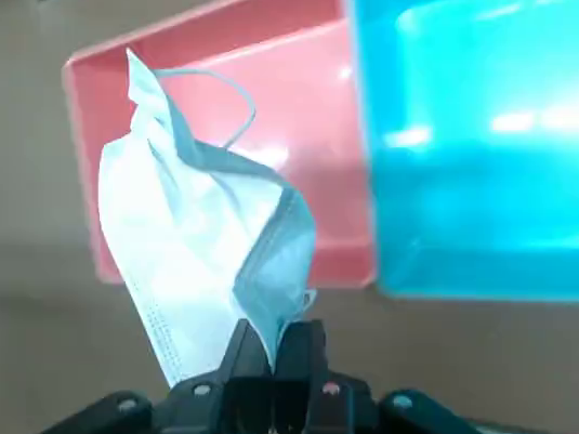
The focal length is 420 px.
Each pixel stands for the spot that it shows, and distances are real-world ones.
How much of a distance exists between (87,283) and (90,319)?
2.38 inches

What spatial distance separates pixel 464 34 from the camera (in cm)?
34.7

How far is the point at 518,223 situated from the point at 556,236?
0.030 m

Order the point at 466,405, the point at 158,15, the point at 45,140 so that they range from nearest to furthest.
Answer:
1. the point at 466,405
2. the point at 158,15
3. the point at 45,140

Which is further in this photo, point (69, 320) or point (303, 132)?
point (69, 320)

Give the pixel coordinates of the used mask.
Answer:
[200, 229]

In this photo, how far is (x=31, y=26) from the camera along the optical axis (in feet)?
2.086

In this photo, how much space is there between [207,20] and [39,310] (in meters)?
0.600

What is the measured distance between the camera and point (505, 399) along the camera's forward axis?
0.378 meters

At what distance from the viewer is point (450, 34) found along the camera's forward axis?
35.2cm

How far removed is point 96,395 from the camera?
693 mm

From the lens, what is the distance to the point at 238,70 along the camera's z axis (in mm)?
468

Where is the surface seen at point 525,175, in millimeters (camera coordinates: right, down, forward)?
(197, -34, 340)

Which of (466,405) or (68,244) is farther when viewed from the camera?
(68,244)

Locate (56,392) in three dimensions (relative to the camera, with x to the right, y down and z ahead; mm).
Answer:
(-410, 310, 753)

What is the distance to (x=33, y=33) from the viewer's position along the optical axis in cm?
63.7

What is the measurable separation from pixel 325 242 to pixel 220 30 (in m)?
0.249

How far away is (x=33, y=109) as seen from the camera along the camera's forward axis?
0.665 m
